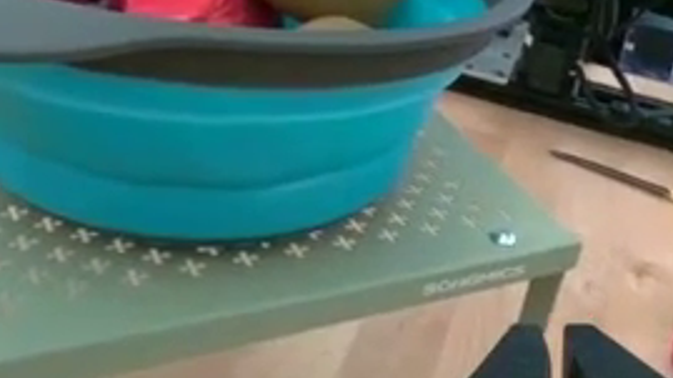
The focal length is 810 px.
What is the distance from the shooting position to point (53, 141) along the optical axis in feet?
0.698

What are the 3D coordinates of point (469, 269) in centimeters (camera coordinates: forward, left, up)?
(26.4, -4.4, -2.6)

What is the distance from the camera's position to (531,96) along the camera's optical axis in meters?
0.758

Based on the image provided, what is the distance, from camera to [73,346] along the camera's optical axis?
0.694 feet

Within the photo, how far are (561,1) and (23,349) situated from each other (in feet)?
1.968

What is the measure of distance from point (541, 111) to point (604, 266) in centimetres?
24.5

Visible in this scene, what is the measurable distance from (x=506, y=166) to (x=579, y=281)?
154 mm

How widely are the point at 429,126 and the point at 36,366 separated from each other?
0.620 ft

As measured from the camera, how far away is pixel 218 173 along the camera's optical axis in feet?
0.713

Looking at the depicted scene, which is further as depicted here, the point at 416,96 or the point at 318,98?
the point at 416,96

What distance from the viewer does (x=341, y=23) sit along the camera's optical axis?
11.50 inches

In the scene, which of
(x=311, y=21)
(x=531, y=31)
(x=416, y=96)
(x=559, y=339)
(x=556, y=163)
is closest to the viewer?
(x=416, y=96)

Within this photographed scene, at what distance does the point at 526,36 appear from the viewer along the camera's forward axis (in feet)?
2.707

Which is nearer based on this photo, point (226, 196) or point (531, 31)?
point (226, 196)

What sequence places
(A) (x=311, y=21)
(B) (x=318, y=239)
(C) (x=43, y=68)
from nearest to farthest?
(C) (x=43, y=68) < (B) (x=318, y=239) < (A) (x=311, y=21)

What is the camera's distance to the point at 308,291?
24.0cm

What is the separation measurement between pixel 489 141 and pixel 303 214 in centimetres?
47.9

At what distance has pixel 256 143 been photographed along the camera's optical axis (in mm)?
209

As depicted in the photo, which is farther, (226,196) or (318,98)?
(226,196)

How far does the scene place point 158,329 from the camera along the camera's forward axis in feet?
0.724

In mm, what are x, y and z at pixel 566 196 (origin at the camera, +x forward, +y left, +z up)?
(630, -184, -6)

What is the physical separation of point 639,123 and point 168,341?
61.4cm

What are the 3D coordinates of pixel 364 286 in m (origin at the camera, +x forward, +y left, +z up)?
(0.247, -0.009, -0.030)
